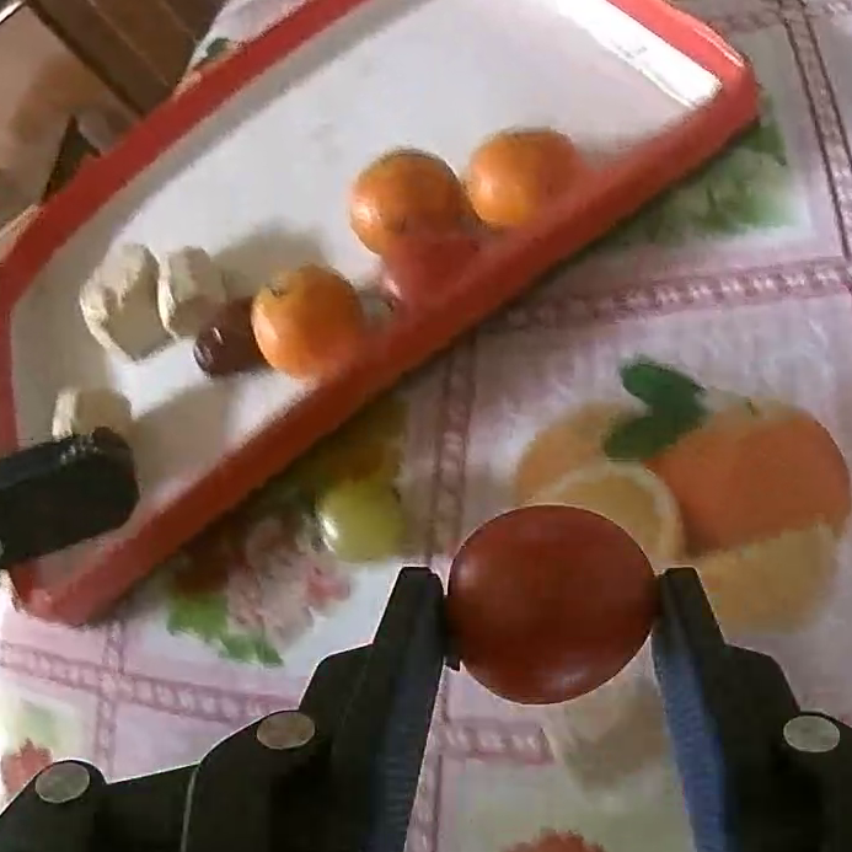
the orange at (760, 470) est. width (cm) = 5
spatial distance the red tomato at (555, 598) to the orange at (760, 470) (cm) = 9
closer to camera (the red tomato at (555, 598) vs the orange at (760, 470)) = red tomato
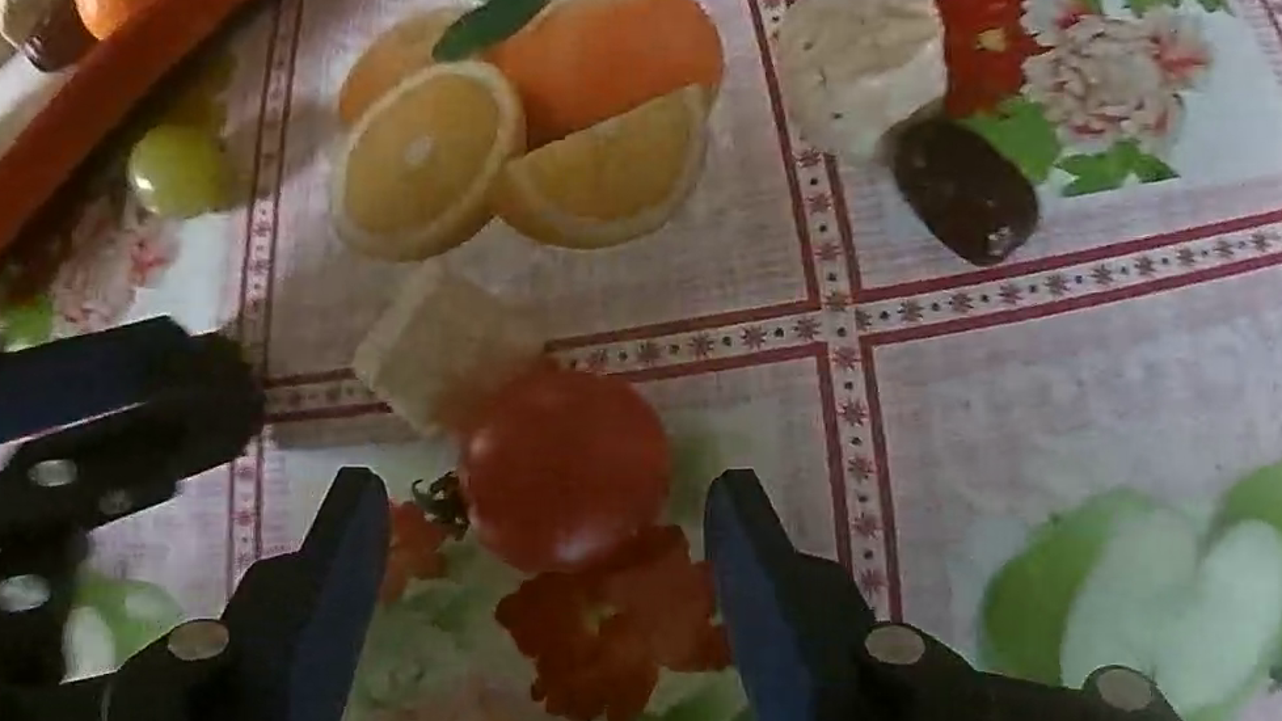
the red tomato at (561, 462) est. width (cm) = 3
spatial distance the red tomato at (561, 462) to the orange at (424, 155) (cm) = 8
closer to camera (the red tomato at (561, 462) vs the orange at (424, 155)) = red tomato
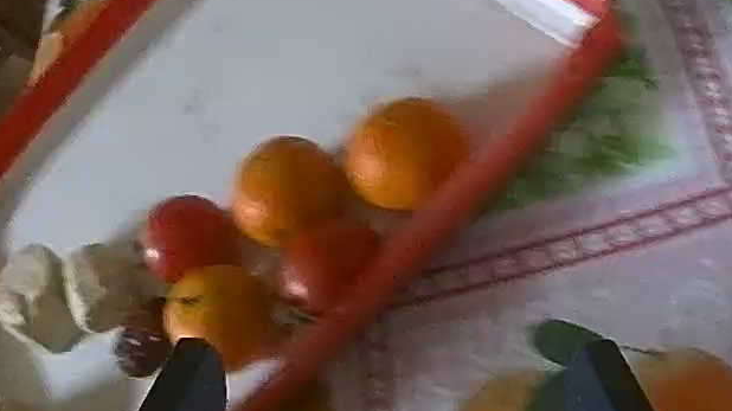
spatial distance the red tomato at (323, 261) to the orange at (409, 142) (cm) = 4
